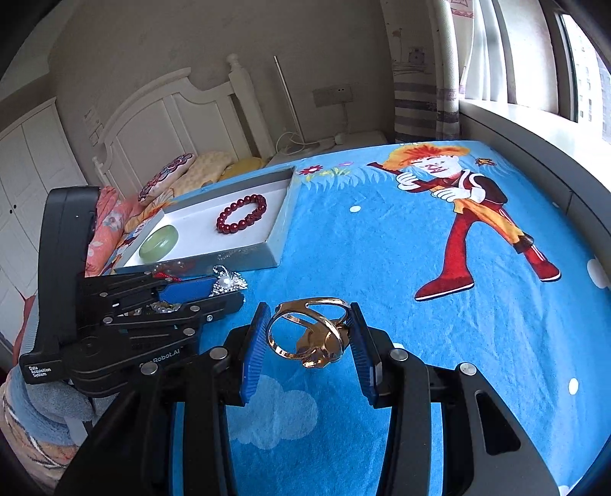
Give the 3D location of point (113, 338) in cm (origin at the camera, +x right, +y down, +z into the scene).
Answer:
(-10.6, 4.7, 8.9)

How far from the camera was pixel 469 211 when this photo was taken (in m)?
0.206

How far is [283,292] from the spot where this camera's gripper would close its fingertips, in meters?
0.076

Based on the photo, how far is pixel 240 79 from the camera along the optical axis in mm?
841

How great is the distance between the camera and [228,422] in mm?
124

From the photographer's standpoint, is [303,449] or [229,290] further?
[229,290]

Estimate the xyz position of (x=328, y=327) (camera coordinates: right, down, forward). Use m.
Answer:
(0.011, 0.037, 0.111)

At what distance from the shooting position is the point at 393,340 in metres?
0.142

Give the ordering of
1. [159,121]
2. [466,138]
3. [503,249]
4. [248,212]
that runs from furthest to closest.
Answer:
[159,121] → [466,138] → [248,212] → [503,249]

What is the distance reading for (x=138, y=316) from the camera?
0.376 ft

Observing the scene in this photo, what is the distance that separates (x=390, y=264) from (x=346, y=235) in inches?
2.37

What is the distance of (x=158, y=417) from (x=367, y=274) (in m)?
0.174

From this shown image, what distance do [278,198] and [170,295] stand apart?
208 millimetres

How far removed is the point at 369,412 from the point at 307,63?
116.9cm

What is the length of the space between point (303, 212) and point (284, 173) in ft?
0.281

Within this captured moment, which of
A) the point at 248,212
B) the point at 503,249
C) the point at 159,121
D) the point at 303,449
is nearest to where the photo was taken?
the point at 303,449

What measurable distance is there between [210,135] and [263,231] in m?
1.100

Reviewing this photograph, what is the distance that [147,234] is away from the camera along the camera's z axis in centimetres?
36.4

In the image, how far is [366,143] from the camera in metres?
0.849

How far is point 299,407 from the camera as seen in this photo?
12.5cm

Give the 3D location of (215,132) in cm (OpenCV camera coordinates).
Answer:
(-48.5, -63.3, 106.0)

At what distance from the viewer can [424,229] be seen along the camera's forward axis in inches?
8.14

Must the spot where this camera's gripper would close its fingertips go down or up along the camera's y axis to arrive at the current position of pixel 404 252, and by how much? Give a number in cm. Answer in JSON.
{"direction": "up", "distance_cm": 3.6}

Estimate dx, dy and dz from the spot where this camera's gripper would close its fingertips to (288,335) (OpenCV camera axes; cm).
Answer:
(-1.5, 2.5, 3.6)

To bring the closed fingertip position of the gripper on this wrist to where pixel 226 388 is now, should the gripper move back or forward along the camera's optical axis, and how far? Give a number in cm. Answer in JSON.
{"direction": "back", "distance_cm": 6.6}

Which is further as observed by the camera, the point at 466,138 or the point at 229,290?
the point at 466,138
